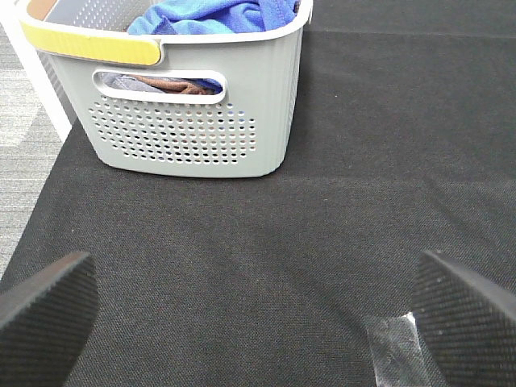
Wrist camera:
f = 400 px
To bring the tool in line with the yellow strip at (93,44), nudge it left.
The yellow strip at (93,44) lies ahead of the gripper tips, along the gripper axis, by 0.246 meters.
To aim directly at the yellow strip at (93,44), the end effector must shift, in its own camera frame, up.
